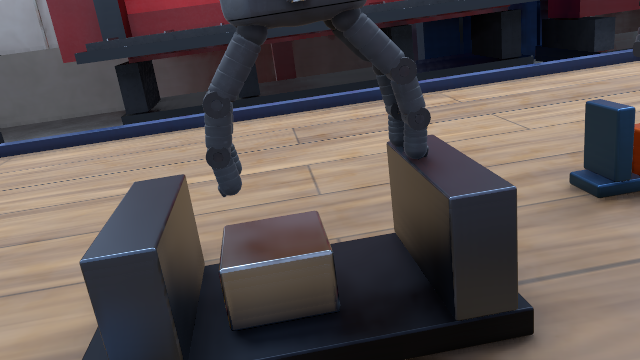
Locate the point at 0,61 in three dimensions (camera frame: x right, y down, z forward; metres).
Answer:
(-4.468, -1.657, 7.317)

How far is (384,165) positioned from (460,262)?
0.398m

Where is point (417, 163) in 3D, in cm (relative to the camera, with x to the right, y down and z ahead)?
(6.6, -1.1, 35.4)

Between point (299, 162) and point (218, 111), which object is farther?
point (299, 162)

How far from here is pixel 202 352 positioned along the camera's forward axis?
31.7cm

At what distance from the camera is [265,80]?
7871 millimetres

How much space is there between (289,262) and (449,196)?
0.344ft

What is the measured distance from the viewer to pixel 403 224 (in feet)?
1.331

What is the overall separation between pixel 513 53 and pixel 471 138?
593.7 cm

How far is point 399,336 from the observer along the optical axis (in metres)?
0.310

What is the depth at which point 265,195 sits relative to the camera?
25.19 inches

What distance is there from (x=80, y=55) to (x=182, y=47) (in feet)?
3.028

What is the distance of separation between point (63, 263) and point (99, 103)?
7820mm

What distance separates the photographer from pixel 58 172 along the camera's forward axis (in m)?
0.892

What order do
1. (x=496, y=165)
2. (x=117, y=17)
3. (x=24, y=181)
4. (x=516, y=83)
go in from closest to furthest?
(x=496, y=165), (x=24, y=181), (x=516, y=83), (x=117, y=17)

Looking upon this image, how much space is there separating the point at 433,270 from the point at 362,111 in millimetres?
739

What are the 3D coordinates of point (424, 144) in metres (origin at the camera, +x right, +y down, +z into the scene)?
(0.071, -0.024, 0.358)

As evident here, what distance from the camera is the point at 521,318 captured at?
318 millimetres

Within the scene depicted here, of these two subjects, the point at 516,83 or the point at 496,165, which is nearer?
the point at 496,165

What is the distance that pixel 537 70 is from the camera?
3.853 feet

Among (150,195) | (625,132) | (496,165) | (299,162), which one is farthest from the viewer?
(299,162)

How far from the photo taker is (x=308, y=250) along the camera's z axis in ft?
1.078

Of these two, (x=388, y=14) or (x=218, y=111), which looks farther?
(x=388, y=14)
